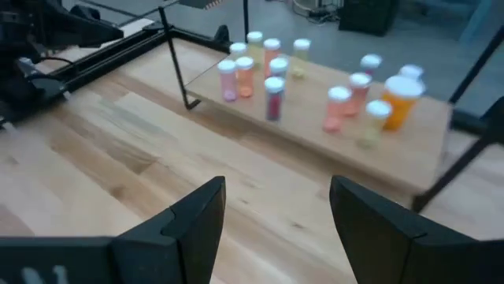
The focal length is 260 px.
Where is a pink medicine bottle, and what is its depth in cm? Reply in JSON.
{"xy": [226, 66], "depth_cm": 38.6}
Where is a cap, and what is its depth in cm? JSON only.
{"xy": [403, 86], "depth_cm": 34.3}
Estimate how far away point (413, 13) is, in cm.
277.2
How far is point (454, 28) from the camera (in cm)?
251.7
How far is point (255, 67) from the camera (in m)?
0.494
